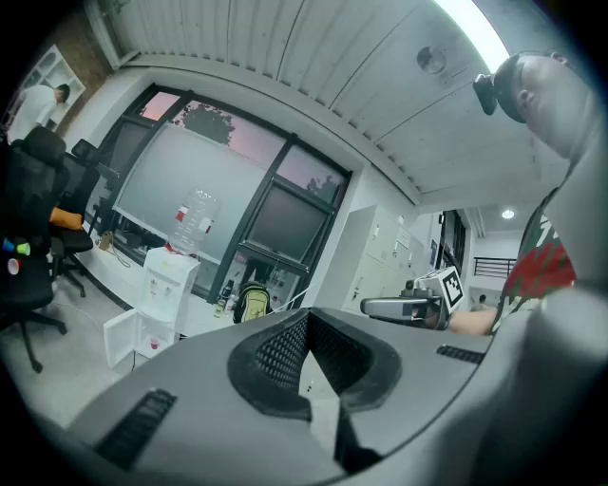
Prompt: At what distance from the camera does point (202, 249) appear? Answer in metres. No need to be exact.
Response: 1.3 m

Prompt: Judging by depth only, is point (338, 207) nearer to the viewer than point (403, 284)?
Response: No

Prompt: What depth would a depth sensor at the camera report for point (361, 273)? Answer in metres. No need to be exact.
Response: 1.0 m

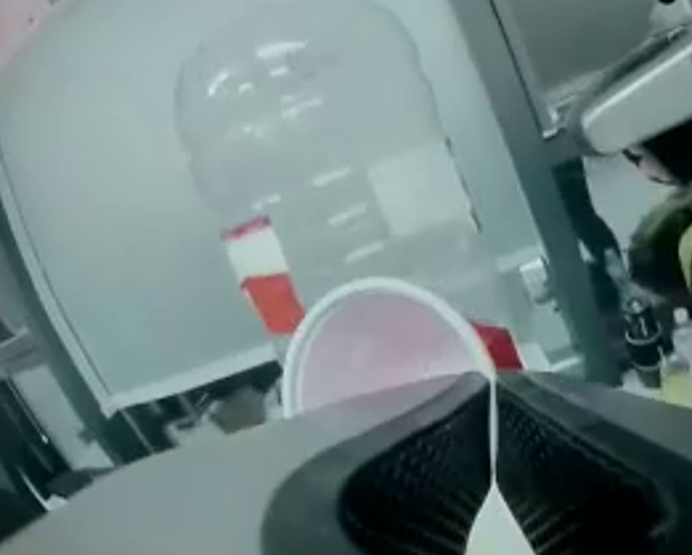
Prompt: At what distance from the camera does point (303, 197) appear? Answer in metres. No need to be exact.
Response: 0.3 m

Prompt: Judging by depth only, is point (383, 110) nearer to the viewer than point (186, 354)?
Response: Yes

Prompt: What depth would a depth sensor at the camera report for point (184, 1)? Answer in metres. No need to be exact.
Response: 0.9 m

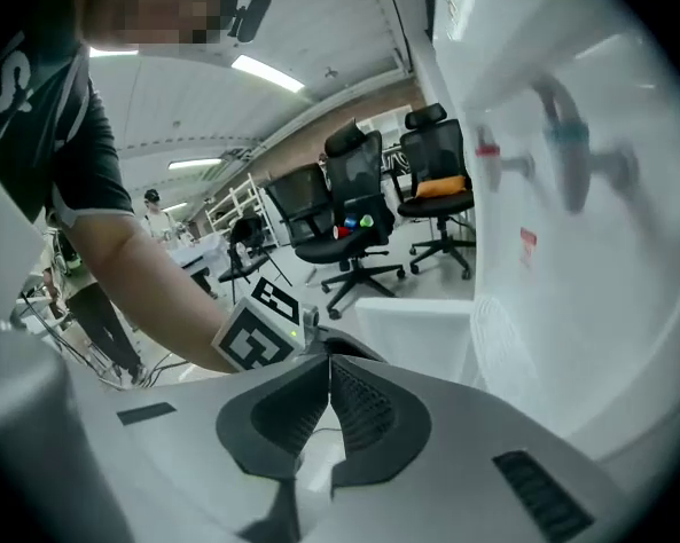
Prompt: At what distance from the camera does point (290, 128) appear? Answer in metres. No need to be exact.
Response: 2.9 m

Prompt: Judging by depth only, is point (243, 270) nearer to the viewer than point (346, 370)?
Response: No

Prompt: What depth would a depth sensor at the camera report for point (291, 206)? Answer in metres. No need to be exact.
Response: 1.3 m

